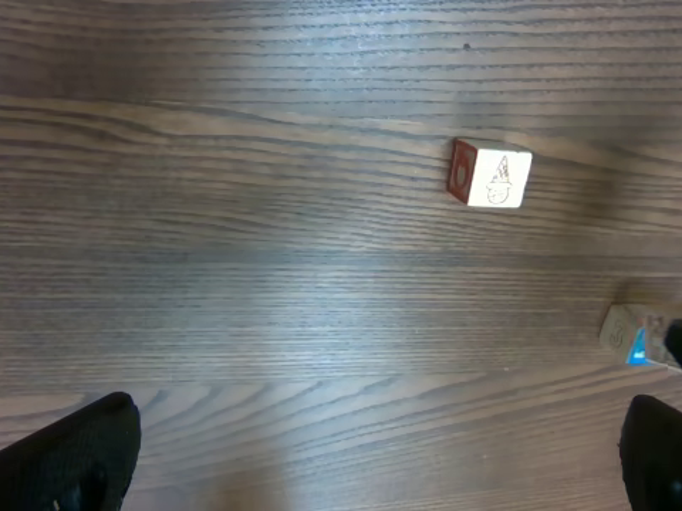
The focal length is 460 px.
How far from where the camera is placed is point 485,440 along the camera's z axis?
345 mm

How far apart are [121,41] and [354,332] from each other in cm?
19.2

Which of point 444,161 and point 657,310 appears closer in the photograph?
point 444,161

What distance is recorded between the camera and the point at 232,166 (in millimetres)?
234

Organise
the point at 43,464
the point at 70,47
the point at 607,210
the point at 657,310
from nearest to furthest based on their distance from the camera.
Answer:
the point at 43,464
the point at 70,47
the point at 607,210
the point at 657,310

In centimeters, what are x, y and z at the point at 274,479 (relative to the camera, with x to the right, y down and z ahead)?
(-4.6, 15.6, 32.3)

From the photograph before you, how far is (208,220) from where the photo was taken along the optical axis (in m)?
0.243

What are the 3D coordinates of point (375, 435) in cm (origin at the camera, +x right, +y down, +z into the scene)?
(2.5, 12.7, 32.3)

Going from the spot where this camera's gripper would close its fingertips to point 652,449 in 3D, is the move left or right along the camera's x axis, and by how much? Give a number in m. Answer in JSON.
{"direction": "right", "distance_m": 0.050}

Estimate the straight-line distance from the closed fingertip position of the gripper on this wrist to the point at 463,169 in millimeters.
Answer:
170

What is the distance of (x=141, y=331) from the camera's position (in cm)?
26.2

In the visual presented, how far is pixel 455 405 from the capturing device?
1.066 feet

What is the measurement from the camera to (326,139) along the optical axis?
0.235 metres

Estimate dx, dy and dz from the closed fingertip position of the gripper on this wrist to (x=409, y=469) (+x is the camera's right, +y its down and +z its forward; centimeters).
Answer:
(4.6, 12.7, 24.9)

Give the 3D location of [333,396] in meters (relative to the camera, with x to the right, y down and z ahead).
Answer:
(-0.005, 0.093, 0.303)

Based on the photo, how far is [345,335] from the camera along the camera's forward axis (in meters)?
0.285

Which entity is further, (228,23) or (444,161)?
(444,161)

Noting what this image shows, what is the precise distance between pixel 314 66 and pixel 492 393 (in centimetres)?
25.0

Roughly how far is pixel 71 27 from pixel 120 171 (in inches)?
2.43

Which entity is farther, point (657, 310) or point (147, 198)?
point (657, 310)

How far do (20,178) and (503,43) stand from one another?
0.791ft

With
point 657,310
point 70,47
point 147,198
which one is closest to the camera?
point 70,47

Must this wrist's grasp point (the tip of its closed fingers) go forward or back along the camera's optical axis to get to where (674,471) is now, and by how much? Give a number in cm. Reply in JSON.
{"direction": "back", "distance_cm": 2.2}

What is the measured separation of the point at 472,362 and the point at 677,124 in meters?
0.196

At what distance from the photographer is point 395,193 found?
25.3cm

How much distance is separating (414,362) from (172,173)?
18.6 centimetres

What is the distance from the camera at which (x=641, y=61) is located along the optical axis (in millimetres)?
244
